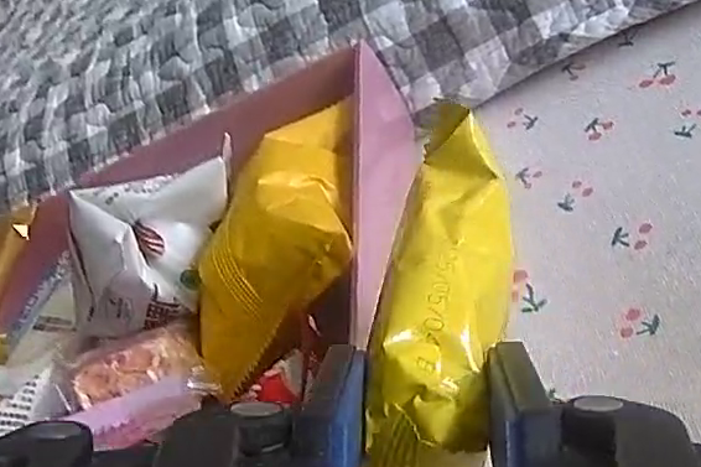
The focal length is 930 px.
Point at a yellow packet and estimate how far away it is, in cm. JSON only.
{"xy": [447, 292], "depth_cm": 13.8}
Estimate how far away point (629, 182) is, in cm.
29.5
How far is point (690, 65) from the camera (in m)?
0.33
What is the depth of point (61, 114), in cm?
45.3
